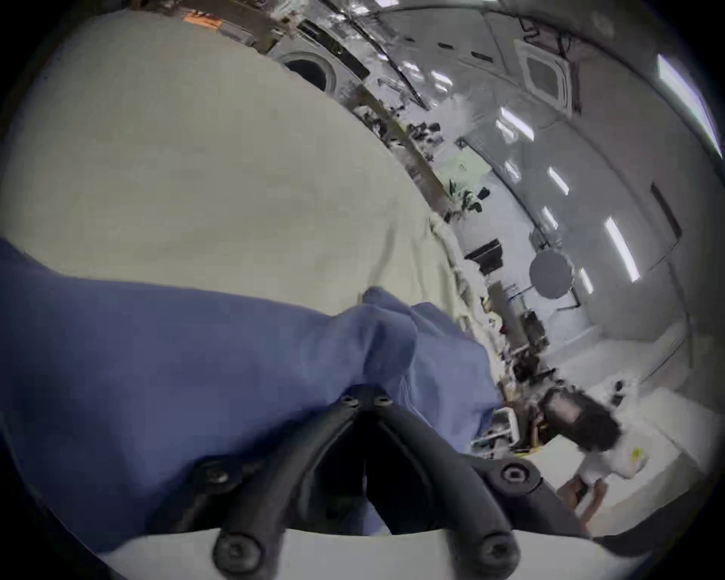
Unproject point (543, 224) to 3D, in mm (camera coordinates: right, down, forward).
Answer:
(7038, -2604, 6208)

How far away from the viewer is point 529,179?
18.466 ft

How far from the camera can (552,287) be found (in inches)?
102.33

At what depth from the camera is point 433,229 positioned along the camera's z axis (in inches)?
22.60

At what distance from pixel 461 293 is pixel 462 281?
0.096ft

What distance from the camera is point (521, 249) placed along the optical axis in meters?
6.71

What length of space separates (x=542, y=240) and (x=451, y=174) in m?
5.40

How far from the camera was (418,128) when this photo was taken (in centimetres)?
353.9

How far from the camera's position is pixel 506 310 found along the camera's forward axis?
2.92 metres

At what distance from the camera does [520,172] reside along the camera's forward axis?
19.192 feet

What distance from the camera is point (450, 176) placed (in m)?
4.44

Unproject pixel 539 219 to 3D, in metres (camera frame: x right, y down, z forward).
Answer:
(6.926, -2.816, 6.305)

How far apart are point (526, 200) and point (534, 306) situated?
432.2cm

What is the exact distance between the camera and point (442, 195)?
2.20 m

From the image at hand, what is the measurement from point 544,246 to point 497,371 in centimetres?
914.5

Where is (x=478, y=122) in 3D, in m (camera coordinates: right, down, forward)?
(3.686, -5.365, 4.812)

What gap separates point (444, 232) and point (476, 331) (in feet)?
0.96
